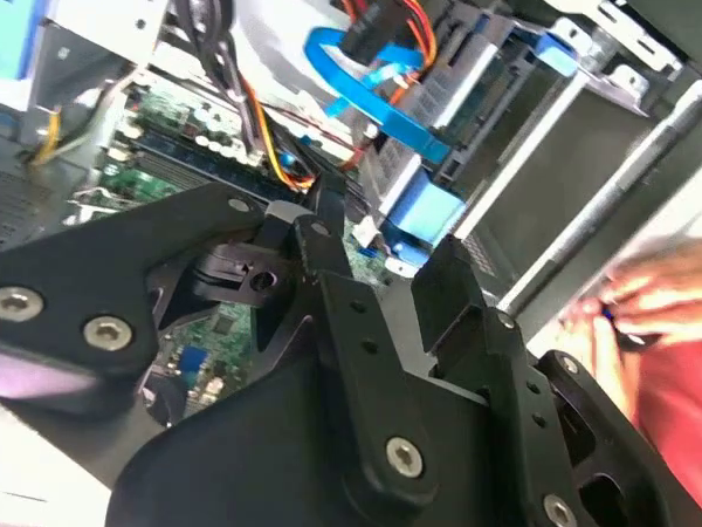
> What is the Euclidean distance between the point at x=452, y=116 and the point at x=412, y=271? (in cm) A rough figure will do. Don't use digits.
eight centimetres
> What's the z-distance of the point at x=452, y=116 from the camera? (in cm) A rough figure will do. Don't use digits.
twenty centimetres
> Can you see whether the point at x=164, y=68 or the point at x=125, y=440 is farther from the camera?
the point at x=164, y=68
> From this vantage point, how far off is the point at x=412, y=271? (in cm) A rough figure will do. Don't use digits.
twenty-three centimetres
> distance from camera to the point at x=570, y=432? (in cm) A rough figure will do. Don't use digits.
eleven centimetres
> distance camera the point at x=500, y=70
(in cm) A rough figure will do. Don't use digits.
nineteen centimetres
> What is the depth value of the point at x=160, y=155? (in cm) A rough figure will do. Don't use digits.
thirty-two centimetres
